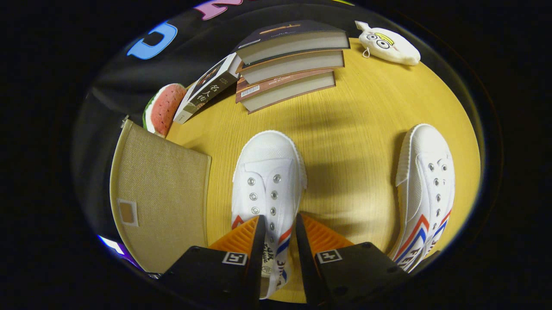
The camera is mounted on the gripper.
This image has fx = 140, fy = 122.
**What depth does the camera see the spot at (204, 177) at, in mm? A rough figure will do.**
The depth is 240 mm.

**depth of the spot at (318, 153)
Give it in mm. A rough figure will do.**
It's 184 mm away.

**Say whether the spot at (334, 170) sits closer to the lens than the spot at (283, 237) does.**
No

